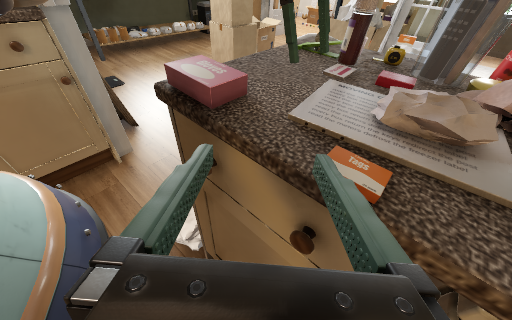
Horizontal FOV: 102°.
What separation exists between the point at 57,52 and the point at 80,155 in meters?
0.579

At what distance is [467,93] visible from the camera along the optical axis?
1.307 ft

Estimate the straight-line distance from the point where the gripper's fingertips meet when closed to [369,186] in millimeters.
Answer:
142

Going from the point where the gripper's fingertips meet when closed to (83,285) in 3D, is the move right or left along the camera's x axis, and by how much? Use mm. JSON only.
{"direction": "left", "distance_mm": 55}

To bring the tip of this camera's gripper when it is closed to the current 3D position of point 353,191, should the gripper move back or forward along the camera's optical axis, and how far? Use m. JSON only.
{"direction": "back", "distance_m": 0.051}

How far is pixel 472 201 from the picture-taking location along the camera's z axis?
0.249m

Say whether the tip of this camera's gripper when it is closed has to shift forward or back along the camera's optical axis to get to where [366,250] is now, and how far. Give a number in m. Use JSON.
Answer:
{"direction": "back", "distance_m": 0.085}

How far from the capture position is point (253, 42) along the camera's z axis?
9.771 feet

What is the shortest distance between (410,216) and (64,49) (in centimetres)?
152.1

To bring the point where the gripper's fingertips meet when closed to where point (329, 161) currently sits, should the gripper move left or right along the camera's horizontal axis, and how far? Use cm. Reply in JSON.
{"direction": "right", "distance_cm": 4.7}

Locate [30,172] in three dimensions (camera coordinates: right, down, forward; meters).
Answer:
(-1.224, 0.068, 1.132)

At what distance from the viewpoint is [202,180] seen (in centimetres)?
13.8

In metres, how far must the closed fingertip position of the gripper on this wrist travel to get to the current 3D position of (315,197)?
0.136

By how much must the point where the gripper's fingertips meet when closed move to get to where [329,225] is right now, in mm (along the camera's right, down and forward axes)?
(99, 95, 132)

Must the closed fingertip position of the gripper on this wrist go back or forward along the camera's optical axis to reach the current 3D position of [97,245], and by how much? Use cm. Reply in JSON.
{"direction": "forward", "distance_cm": 4.2}

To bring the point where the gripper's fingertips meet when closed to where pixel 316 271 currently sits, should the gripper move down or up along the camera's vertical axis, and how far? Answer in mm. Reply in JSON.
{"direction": "down", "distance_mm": 33}

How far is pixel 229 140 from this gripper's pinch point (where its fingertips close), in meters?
0.183

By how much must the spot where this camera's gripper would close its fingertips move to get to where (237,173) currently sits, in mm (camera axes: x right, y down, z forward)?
(-42, 27, 234)

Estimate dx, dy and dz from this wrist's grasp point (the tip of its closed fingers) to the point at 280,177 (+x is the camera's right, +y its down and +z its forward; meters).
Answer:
(0.029, 0.027, 0.135)

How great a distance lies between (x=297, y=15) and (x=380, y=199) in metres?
7.742
